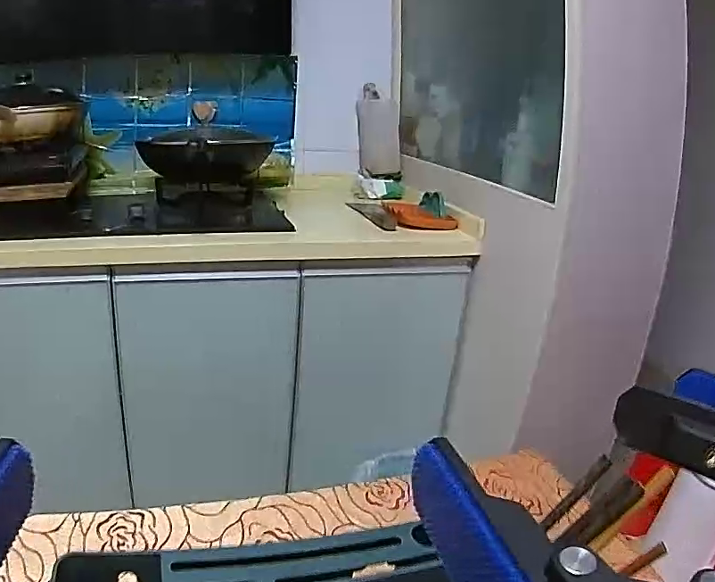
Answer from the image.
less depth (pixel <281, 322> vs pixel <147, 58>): Pixel <281, 322>
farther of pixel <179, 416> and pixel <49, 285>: Pixel <179, 416>
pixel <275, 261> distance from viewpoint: 104.4 centimeters
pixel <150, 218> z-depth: 108.8 centimeters
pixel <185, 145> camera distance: 104.3 centimeters
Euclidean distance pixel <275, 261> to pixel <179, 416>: 38.9 centimeters
